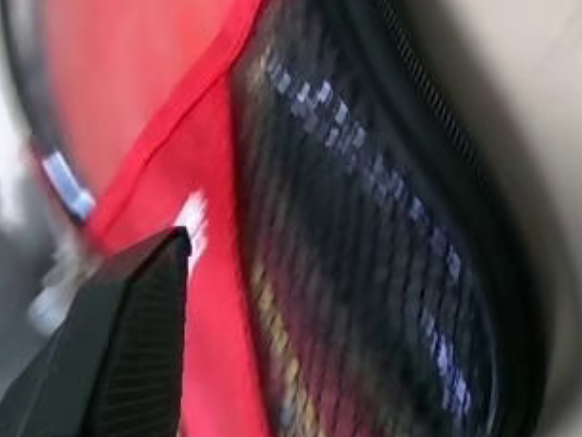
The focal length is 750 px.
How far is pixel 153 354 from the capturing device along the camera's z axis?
4.31 inches

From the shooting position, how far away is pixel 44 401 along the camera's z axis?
8.9 cm

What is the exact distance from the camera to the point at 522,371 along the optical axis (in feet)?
0.449

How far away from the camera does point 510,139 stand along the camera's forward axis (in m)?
0.147

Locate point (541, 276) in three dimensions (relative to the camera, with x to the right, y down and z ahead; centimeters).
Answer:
(4.9, 1.2, 14.3)

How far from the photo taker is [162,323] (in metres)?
0.116

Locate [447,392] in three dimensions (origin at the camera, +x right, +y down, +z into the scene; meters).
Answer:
(0.031, 0.034, 0.144)

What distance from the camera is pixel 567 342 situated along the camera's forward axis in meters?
0.139

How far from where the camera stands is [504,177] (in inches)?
5.86

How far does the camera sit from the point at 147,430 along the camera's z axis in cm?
10.4

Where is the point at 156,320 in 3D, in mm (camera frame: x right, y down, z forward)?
(-19, 15, 113)

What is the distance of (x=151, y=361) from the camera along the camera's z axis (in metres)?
0.109
